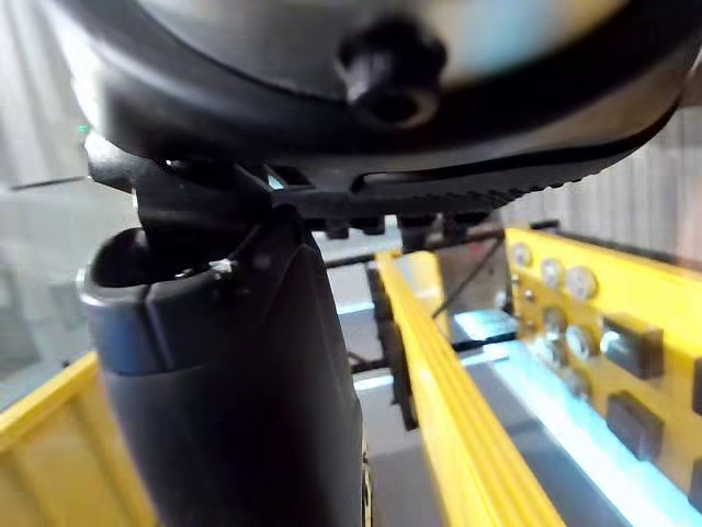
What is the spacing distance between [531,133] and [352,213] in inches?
1.71

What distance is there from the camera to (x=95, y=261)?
0.062 m

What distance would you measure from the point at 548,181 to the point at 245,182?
0.204 feet

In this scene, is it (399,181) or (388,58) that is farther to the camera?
(399,181)

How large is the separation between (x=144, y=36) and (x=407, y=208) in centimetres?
5.7

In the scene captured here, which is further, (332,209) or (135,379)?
(332,209)

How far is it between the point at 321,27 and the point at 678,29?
5.1cm

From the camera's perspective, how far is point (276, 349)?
6.0 cm

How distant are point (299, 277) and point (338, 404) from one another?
0.032 m

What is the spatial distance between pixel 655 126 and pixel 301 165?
0.213 feet

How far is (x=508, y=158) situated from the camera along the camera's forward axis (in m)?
0.061

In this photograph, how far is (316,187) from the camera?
0.071 metres

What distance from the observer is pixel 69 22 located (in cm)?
4.8

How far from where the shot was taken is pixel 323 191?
73mm

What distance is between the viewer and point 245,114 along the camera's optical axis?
5.2cm

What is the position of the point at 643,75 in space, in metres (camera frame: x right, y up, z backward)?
(0.044, 0.030, -0.050)

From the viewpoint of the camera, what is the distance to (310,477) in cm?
6.9

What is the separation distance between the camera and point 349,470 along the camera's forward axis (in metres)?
0.081

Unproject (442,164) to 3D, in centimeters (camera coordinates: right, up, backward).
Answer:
(1.5, 1.9, -6.0)

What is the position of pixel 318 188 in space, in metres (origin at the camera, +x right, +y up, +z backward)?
(-0.008, 0.017, -0.071)
